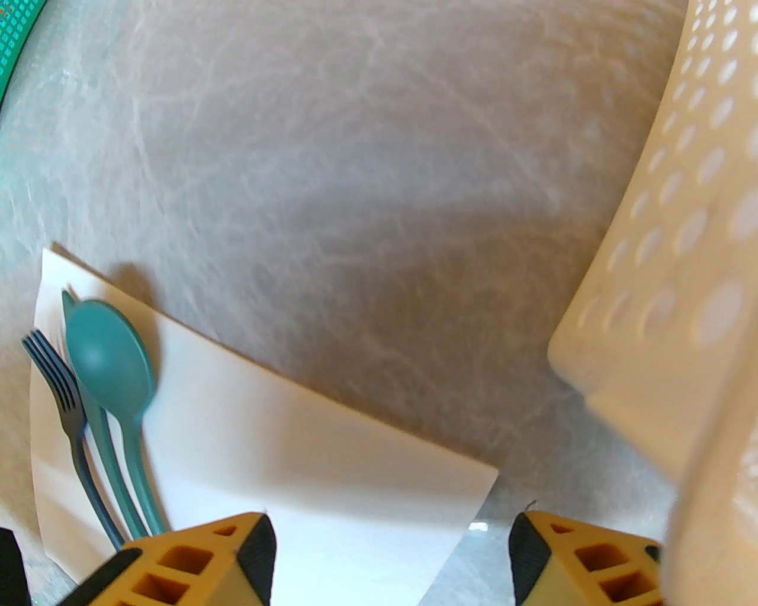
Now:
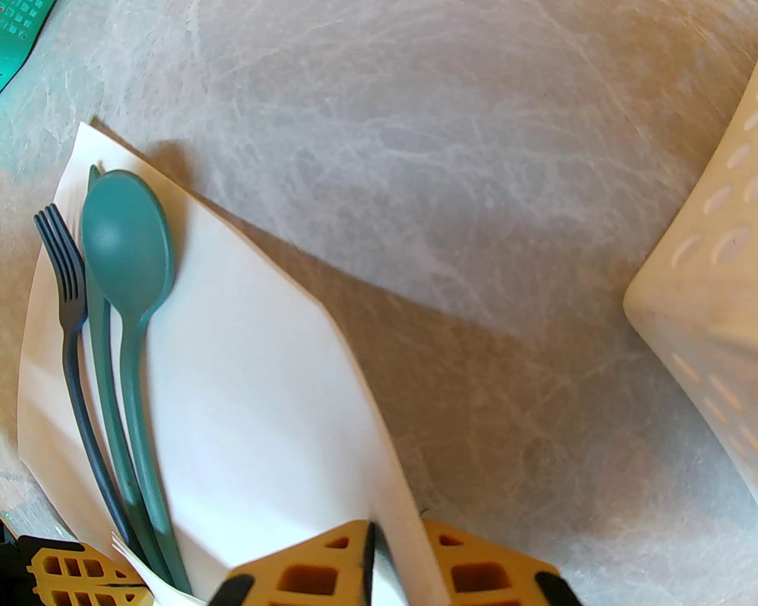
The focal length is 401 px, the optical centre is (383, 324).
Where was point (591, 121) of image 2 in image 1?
[502, 195]
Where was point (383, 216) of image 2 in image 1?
[332, 317]
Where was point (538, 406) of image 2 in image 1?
[488, 450]
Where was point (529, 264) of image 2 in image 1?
[460, 338]
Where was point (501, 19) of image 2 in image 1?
[413, 108]
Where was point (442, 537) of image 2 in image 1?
on the gripper
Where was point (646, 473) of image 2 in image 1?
[600, 485]
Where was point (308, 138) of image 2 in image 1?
[259, 253]
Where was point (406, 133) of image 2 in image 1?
[341, 239]
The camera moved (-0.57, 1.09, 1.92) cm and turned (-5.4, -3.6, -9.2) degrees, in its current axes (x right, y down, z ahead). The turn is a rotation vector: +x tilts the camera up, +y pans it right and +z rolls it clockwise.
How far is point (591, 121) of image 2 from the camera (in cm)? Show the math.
Same point in image 1: (502, 195)
Lens distortion: too large to triangulate
Depth ≈ 7.7 cm
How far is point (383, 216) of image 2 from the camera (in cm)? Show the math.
Same point in image 1: (332, 317)
Lens distortion: small
With the camera's turn undone = (332, 317) rotated by (5.4, 3.6, 9.2) degrees = (362, 273)
Shift in y = 273 − 216 = 57 px
Pixels from centre = 273 − 324 = -51 px
Depth = (focal length × move down − pixels from centre × move ahead) / shift = (401 × 1.09 − (-51) × 1.92) / 57 = (437.09 − (-97.92)) / 57 = 535.01 / 57 = 9.4 cm
